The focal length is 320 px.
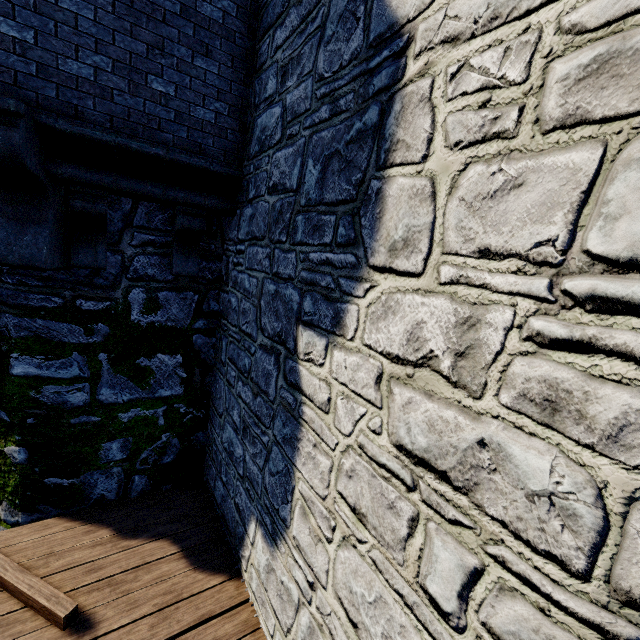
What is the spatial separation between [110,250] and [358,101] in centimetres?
324

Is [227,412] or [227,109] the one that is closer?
[227,109]

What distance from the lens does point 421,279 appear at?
163 cm

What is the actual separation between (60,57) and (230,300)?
2.69m

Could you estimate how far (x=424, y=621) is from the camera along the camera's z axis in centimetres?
159

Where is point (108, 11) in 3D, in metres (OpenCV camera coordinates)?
(-1.92, -2.80, 2.90)

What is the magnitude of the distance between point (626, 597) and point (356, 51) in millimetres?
2946

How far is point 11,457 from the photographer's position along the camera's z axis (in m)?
3.94

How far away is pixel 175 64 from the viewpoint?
325cm

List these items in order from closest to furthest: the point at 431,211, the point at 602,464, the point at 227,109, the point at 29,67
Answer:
the point at 602,464 < the point at 431,211 < the point at 29,67 < the point at 227,109

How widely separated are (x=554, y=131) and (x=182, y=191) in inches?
139

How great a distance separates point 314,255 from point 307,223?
0.98 feet

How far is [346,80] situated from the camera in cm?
218

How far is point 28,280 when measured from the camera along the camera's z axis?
3.53 m

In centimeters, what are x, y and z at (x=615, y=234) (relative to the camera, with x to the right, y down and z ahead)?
(94, -27, 101)

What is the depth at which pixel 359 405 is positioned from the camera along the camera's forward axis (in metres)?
2.02

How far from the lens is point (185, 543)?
12.9ft

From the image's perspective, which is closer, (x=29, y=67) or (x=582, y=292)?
(x=582, y=292)

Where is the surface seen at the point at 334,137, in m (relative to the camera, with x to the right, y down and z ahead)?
(0.10, -1.30, 2.29)

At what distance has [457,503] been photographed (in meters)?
1.45

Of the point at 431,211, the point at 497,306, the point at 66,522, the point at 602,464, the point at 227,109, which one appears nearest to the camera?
the point at 602,464

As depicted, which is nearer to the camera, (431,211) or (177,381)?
(431,211)

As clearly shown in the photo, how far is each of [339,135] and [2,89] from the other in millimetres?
2894
